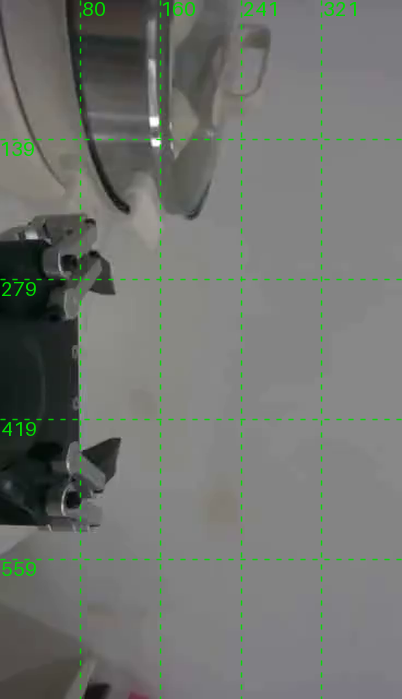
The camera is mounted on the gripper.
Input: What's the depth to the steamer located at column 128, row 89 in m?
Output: 0.264 meters.
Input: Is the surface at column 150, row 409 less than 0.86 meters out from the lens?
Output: Yes.
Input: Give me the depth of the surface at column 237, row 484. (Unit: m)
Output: 0.609 meters.
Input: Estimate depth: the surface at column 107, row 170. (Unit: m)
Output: 0.322 meters.
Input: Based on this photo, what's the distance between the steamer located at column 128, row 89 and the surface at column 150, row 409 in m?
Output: 0.479 meters.
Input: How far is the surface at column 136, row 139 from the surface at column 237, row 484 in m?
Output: 0.527 meters.
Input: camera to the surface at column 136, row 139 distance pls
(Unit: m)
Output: 0.291 meters.
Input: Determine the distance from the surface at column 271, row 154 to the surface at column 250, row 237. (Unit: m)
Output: 0.163 meters.
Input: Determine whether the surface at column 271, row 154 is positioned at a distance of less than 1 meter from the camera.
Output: Yes.
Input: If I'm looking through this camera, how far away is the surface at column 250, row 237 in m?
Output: 0.642 meters.
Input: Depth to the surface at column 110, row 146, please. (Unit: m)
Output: 0.299 meters.
